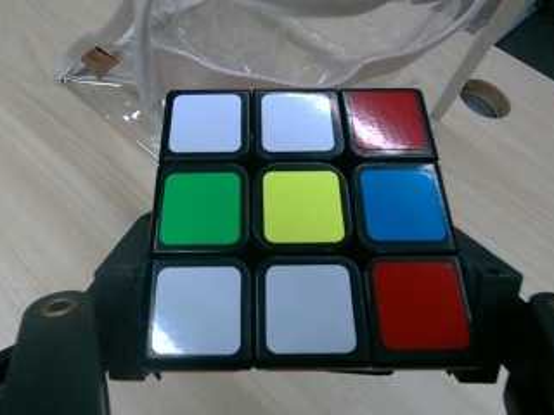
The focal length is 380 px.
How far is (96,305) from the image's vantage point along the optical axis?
66 mm

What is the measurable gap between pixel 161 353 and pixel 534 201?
32.8 cm

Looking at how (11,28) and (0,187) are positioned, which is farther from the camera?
(11,28)

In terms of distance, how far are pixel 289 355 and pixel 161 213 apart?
37mm

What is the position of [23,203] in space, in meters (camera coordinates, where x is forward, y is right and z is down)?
(0.227, -0.160, -0.003)

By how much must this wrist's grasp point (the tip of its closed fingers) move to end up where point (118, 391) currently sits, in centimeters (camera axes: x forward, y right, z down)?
(7.5, -8.3, 8.8)

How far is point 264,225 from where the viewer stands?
75 millimetres

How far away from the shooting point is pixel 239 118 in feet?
0.28

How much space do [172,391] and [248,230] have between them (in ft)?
0.52

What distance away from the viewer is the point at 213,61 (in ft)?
1.03

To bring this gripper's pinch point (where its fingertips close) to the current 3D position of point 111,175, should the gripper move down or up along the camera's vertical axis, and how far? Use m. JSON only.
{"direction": "up", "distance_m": 0.028}

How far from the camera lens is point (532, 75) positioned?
0.39 meters

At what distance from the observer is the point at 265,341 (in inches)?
2.57

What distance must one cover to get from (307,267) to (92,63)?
268 millimetres

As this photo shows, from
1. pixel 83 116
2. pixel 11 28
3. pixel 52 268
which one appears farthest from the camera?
pixel 11 28

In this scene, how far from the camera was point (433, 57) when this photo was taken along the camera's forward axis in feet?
1.21

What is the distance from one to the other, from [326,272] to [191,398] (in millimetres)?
160

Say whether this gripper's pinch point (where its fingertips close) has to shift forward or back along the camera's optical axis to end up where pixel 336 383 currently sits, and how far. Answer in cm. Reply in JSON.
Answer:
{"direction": "forward", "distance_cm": 9.8}

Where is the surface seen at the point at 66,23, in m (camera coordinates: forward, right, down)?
(0.307, -0.179, -0.157)

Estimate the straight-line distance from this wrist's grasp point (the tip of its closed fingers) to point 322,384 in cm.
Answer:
13.5

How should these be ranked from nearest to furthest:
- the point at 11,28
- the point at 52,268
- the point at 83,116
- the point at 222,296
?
the point at 222,296
the point at 52,268
the point at 83,116
the point at 11,28

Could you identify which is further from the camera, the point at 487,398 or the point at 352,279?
the point at 487,398

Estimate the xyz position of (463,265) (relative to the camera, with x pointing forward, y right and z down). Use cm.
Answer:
(7.5, 3.6, 1.1)

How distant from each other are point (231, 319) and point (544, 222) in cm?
31.2

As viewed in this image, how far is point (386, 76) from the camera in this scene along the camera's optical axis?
13.16 inches

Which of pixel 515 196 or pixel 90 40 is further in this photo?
pixel 515 196

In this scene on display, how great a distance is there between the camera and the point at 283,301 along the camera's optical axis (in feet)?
0.22
